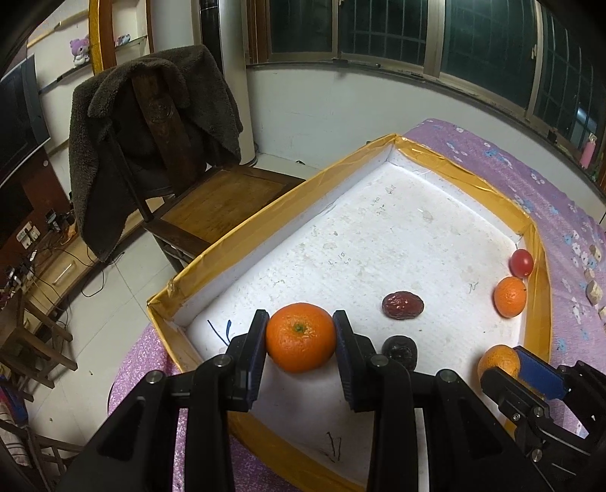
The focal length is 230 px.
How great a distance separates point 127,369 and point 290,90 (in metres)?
1.791

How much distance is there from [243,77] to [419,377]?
6.211ft

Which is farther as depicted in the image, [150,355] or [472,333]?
[472,333]

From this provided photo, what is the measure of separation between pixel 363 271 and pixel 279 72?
1769mm

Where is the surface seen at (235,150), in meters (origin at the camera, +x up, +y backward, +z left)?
(0.416, -0.836, 0.257)

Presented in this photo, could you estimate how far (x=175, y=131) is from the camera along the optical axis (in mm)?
592

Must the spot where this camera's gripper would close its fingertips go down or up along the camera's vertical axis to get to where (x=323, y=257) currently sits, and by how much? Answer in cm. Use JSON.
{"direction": "up", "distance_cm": 3.4}

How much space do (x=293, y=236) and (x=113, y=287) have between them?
55.44 inches

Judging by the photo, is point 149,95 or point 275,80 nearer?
point 149,95

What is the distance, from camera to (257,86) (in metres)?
1.482

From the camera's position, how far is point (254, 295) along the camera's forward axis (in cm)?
14.9

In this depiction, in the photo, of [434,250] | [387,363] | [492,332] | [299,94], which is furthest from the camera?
[299,94]

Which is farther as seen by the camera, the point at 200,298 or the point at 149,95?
the point at 149,95

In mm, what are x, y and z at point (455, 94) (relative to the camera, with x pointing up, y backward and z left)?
(857, -808, -822)

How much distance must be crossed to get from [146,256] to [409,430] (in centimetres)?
148.9

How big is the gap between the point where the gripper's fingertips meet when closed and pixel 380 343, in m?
0.054

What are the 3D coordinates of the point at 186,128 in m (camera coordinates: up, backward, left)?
(0.441, -0.651, 0.395)

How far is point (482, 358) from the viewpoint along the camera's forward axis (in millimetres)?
106

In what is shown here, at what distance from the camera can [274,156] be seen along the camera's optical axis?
75.88 inches

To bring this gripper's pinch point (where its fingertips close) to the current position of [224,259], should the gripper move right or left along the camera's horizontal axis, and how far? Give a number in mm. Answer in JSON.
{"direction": "left", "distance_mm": 45}

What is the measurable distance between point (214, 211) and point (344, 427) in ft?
2.231

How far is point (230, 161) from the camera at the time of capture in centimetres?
86.0

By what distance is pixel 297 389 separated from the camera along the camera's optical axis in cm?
11.5

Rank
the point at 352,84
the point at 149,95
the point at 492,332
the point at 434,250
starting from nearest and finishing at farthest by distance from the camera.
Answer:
the point at 492,332 → the point at 434,250 → the point at 149,95 → the point at 352,84

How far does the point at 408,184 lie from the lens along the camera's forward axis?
24.7 cm

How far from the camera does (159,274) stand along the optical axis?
3.630 ft

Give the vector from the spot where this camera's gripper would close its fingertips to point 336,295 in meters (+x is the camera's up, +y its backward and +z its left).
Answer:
(0.008, -0.024, -0.024)
